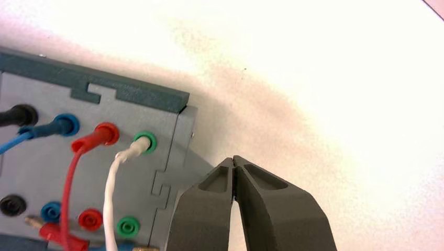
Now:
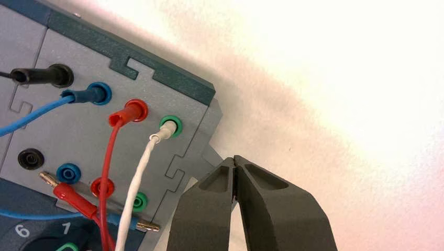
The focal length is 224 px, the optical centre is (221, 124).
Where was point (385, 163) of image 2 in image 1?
[345, 227]
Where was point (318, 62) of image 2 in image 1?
[275, 142]
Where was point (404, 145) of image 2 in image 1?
[361, 210]
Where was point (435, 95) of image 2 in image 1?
[383, 166]
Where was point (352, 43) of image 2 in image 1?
[304, 125]
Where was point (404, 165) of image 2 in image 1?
[363, 228]
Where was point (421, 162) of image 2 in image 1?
[378, 224]
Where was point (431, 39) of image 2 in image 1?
[373, 120]
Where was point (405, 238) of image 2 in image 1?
out of view
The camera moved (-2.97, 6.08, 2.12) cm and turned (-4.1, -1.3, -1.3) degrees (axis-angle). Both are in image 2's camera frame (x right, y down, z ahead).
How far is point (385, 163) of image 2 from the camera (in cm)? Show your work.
In image 1: (345, 227)
Lens distortion: small
Without the rotation = (345, 227) rotated by (4.1, 1.3, 1.3) degrees = (346, 212)
Disparity in y = 212 − 163 = 49 px
Pixels from centre = 212 − 124 = 88 px
Depth = (focal length × move down − pixels from centre × move ahead) / disparity = (224 × 6.08 − 88 × 2.12) / 49 = (1361.92 − 186.56) / 49 = 1175.36 / 49 = 24.0 cm
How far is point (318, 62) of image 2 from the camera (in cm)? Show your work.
In image 1: (275, 142)
Lens distortion: small
Without the rotation = (275, 142) rotated by (4.1, 1.3, 1.3) degrees = (280, 127)
Disparity in y = 127 − 62 = 65 px
Pixels from centre = 127 − 124 = 3 px
Depth = (focal length × move down − pixels from centre × move ahead) / disparity = (224 × 6.08 − 3 × 2.12) / 65 = (1361.92 − 6.36) / 65 = 1355.56 / 65 = 20.9 cm
